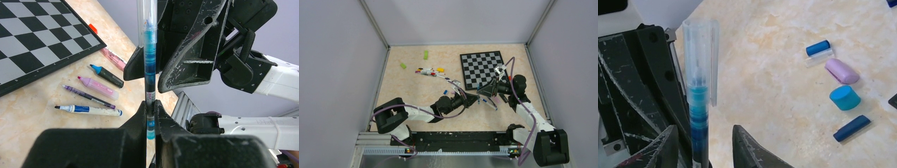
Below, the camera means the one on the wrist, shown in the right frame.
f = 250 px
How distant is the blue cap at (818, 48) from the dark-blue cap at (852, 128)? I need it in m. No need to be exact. 0.13 m
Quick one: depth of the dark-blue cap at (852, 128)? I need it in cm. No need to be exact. The dark-blue cap at (852, 128) sits about 28 cm away.
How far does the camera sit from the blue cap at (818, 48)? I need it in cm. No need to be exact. About 36 cm.
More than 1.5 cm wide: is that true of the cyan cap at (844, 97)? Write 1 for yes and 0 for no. 1
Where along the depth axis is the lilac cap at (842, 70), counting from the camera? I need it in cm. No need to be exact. 31 cm, roughly.
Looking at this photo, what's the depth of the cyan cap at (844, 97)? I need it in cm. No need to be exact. I'd estimate 29 cm.
